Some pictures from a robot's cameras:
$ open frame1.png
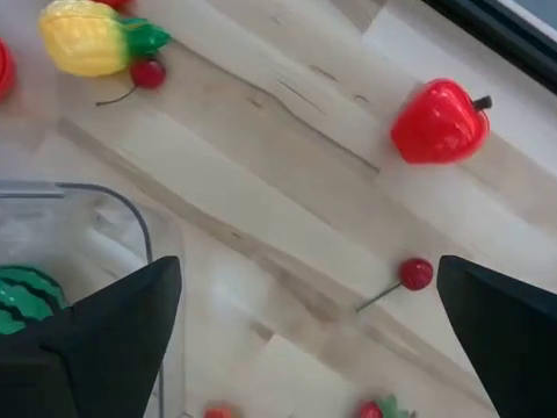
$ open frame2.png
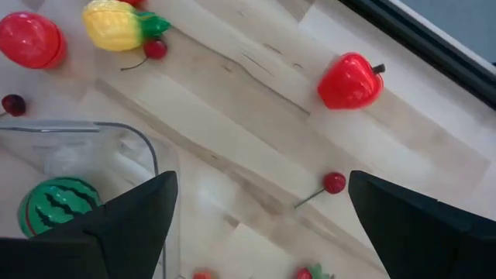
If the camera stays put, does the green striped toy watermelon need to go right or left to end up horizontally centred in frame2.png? Right
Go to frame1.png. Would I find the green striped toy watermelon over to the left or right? Left
